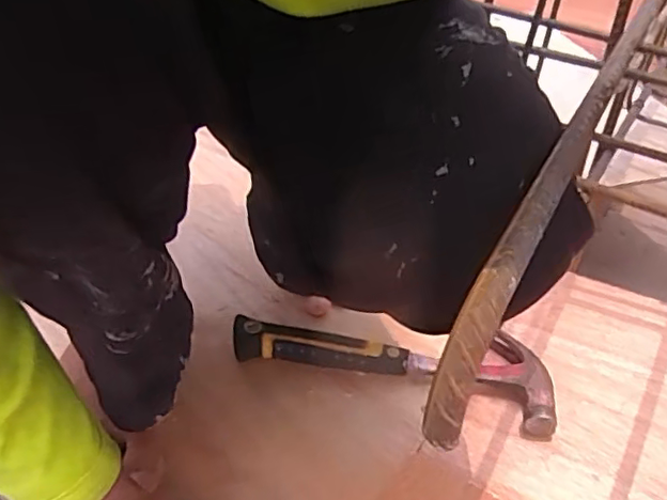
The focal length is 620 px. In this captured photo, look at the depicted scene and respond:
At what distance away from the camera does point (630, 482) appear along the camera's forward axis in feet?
1.535

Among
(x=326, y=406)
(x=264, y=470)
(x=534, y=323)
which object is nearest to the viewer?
(x=264, y=470)

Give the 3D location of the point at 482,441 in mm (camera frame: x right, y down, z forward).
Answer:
(120, 155, 500)

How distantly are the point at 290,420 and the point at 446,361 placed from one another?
36.6 cm

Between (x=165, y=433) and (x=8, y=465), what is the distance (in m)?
0.154

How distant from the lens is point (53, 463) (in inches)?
13.76

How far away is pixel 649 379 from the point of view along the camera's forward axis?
0.549 m

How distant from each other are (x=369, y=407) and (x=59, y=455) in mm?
255

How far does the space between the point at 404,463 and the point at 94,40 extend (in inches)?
14.30

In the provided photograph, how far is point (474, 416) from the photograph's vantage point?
52.2 centimetres

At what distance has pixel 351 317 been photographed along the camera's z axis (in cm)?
59.6

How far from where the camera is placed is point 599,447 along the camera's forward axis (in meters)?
0.496

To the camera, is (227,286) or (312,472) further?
(227,286)

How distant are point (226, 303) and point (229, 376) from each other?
3.54 inches

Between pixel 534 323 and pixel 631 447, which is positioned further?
pixel 534 323

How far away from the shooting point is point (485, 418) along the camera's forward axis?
0.518 metres

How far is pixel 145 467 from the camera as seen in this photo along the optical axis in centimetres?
45.2

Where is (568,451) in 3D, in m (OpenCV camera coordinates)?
(0.186, 0.160, 0.493)

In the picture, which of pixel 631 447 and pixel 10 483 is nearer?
pixel 10 483

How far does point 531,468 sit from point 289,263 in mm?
252

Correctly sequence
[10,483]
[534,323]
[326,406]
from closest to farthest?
[10,483] → [326,406] → [534,323]

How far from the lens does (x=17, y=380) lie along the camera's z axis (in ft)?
1.098

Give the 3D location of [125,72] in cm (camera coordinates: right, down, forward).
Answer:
(-10.9, -9.4, 32.7)
